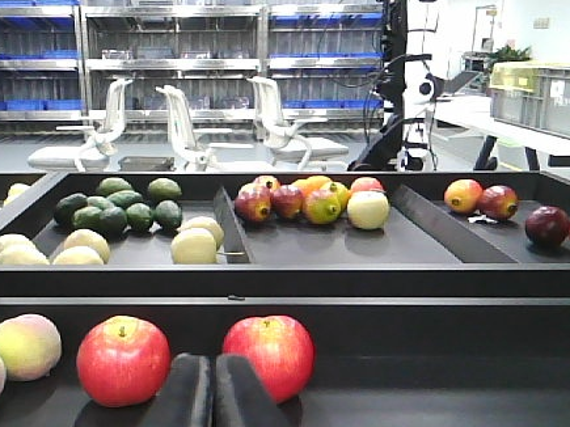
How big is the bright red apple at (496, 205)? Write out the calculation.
True size ≈ 7.3 cm
Edge pixels: (490, 218), (506, 186)
Size in pixels = √((506 − 490)² + (218 − 186)²) = 36 px
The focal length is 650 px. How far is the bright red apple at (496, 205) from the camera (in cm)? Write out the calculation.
Distance from the camera = focal length × true size ÷ size in pixels = 650 × 7.3 ÷ 36 = 131.8 cm
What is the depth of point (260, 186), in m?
1.40
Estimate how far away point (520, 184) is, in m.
1.54
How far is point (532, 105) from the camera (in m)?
2.30
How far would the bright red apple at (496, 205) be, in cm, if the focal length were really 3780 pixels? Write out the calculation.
Distance from the camera = focal length × true size ÷ size in pixels = 3780 × 7.3 ÷ 36 = 766.5 cm
